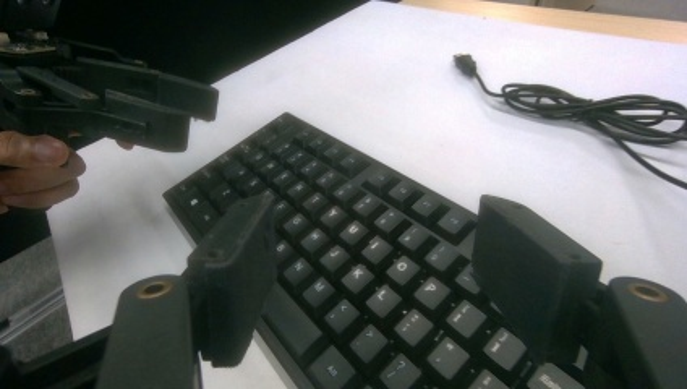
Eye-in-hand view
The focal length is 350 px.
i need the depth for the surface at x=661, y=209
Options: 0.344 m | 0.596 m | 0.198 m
0.198 m
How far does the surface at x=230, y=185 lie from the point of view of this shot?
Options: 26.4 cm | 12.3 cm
26.4 cm
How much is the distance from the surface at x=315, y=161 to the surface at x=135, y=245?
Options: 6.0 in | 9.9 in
6.0 in
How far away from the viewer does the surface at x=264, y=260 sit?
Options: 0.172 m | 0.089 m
0.089 m
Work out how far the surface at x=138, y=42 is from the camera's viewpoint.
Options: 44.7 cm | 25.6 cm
44.7 cm
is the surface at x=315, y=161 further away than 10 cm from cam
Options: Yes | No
Yes
